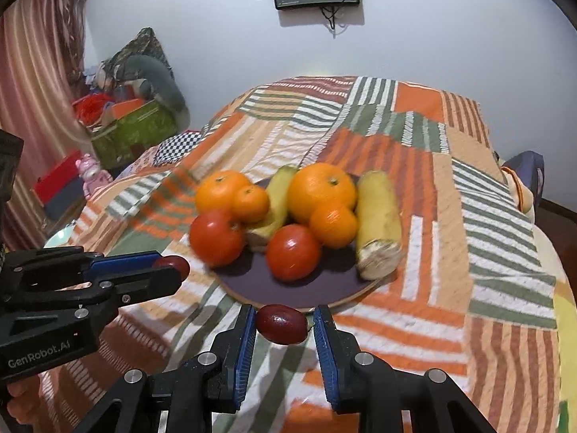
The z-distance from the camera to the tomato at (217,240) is 19.0 centimetres.
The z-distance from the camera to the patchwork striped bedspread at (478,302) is 15.4 centimetres.
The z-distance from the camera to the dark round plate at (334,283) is 19.2 centimetres.
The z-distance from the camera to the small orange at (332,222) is 17.7 centimetres.
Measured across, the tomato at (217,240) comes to 4.2 centimetres.
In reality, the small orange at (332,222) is 3.7 centimetres wide.
